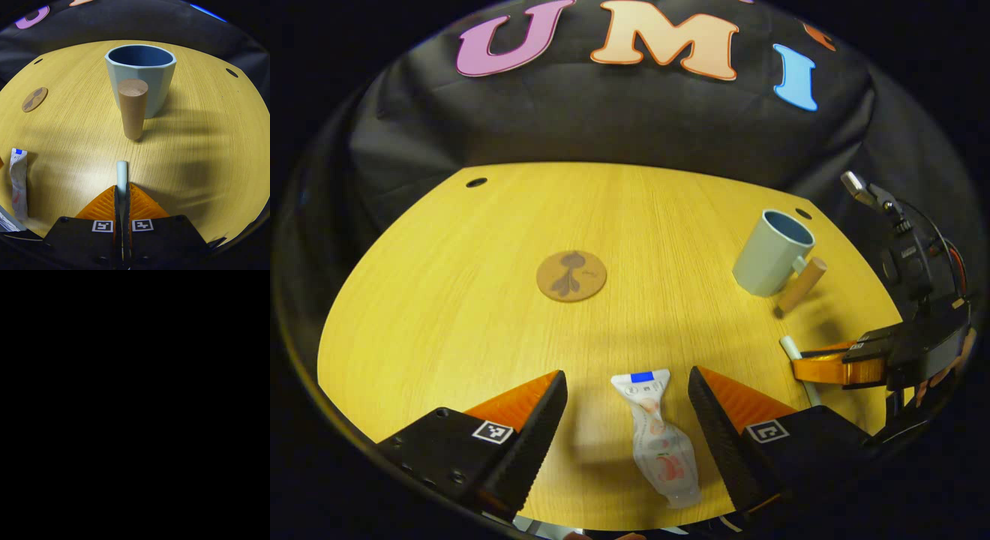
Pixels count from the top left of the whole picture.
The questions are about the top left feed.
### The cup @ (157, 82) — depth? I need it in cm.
approximately 11.0 cm

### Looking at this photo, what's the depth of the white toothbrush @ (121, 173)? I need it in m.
approximately 0.142 m

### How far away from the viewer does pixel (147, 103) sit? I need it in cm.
approximately 14.3 cm

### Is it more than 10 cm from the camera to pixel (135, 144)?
yes

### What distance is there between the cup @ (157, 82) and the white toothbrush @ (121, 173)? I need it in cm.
approximately 12.5 cm

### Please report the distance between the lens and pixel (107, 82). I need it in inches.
approximately 8.6 in

